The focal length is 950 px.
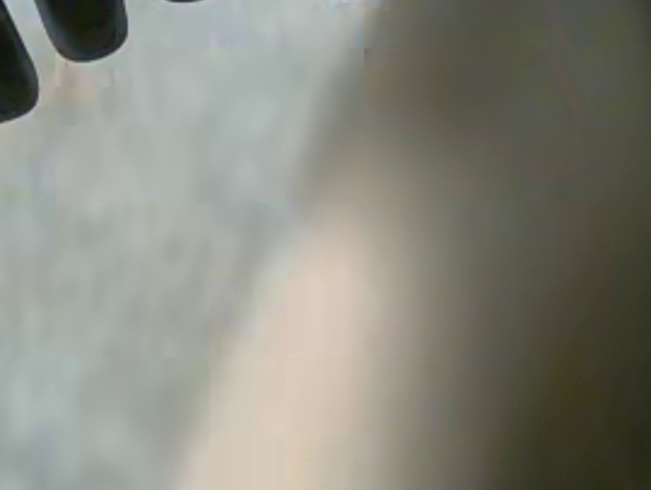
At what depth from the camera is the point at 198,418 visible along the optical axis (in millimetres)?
579

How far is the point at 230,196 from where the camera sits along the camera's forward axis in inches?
22.79

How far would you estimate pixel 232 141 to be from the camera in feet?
1.899

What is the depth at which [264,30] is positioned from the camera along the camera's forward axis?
22.81 inches

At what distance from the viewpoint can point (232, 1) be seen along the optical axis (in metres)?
0.579

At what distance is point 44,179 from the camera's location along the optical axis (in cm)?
58.1

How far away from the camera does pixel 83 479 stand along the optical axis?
0.579m

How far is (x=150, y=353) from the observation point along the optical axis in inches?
22.80

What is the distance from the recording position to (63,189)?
0.581m
